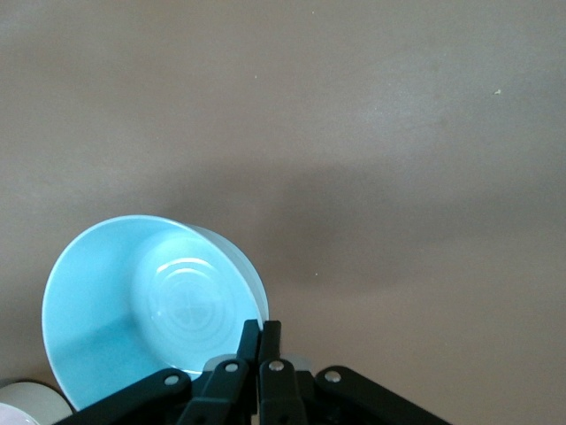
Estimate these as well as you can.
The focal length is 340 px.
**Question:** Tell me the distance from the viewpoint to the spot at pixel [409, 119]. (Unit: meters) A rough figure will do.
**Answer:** Approximately 0.30 meters.

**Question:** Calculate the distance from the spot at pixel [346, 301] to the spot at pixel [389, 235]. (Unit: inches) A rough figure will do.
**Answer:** About 3 inches.

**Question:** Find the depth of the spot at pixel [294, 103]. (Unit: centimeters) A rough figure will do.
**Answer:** The spot at pixel [294, 103] sits about 30 centimeters away.

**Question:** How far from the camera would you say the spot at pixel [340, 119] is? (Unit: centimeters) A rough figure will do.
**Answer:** Looks like 30 centimeters.

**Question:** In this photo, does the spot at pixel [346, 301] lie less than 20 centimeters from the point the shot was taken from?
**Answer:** no

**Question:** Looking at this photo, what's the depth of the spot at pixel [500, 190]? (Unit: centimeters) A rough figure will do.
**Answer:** The spot at pixel [500, 190] sits about 30 centimeters away.

